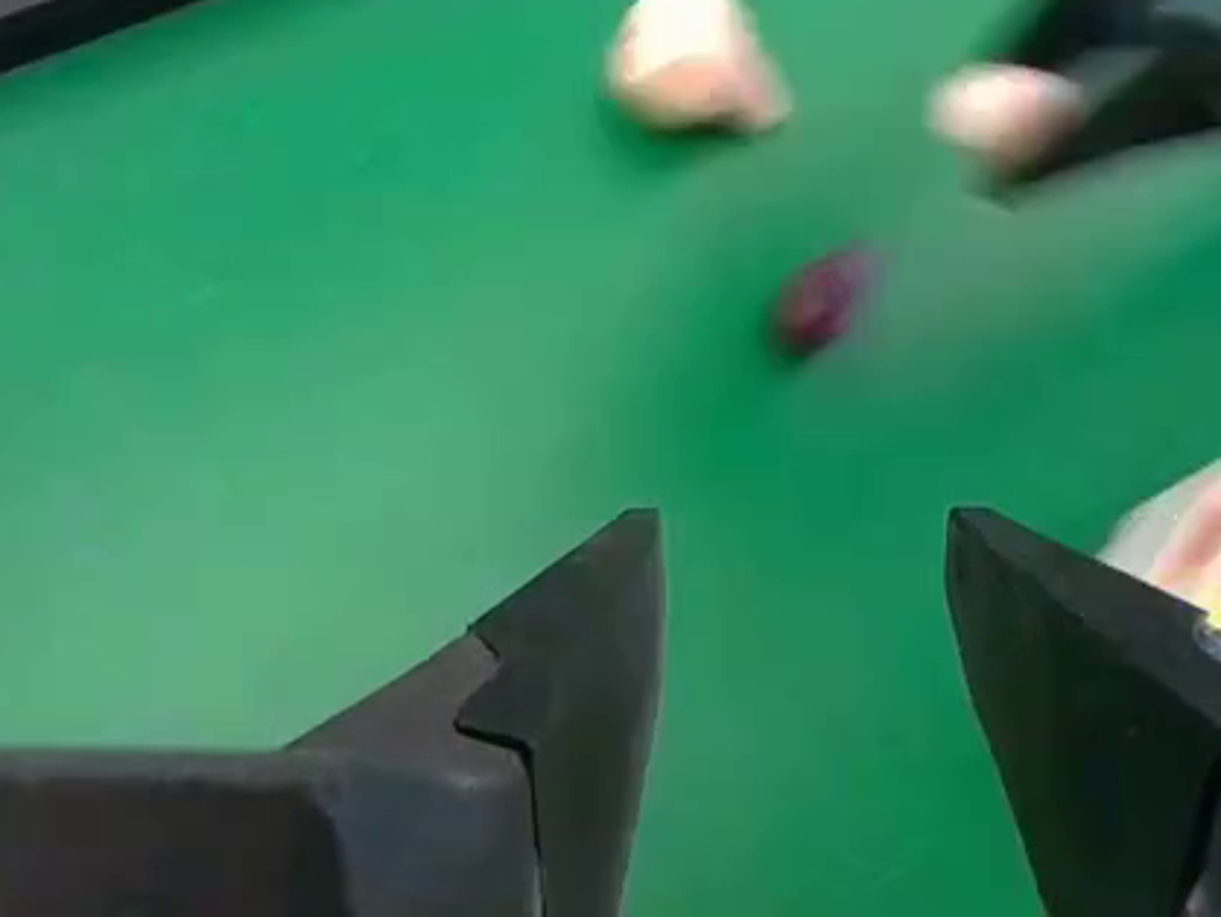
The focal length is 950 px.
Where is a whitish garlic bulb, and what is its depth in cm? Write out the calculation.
Location: (693, 80)
Endpoints: (619, 101), (754, 37)
Size in the image = √((754 − 619)² + (101 − 37)²) = 149 px
True size ≈ 5.2 cm
Depth = focal length × true size ÷ size in the image = 950 × 5.2 ÷ 149 = 33.2 cm
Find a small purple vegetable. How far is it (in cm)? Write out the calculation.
Location: (822, 293)
Endpoints: (799, 275), (851, 326)
Size in the image = √((851 − 799)² + (326 − 275)²) = 73 px
True size ≈ 2.4 cm
Depth = focal length × true size ÷ size in the image = 950 × 2.4 ÷ 73 = 31.2 cm
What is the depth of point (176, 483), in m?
0.23
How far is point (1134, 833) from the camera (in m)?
0.07
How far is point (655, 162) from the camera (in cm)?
32.8
